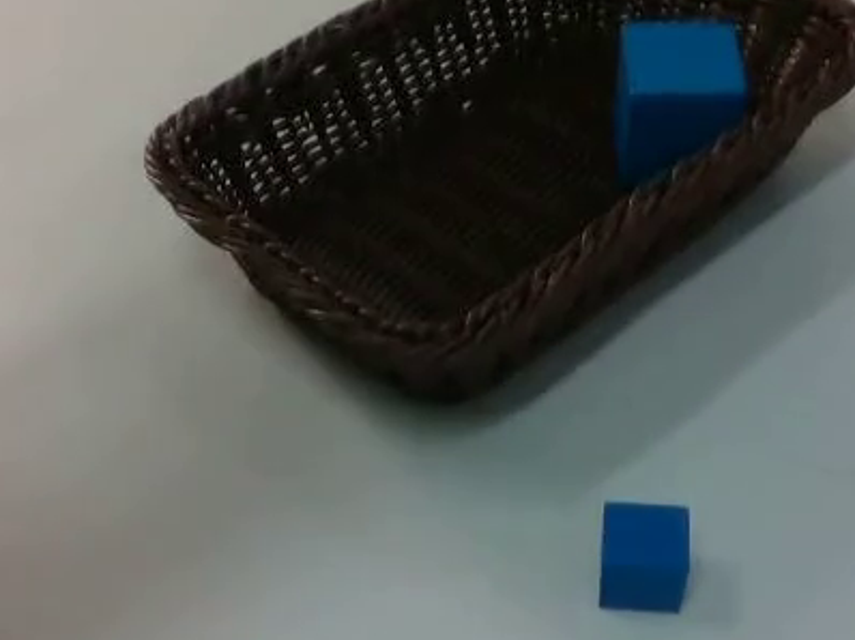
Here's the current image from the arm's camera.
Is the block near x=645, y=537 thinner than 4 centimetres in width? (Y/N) Y
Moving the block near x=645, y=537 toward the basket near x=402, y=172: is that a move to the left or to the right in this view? left
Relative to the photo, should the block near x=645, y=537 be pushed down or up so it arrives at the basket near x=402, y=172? up
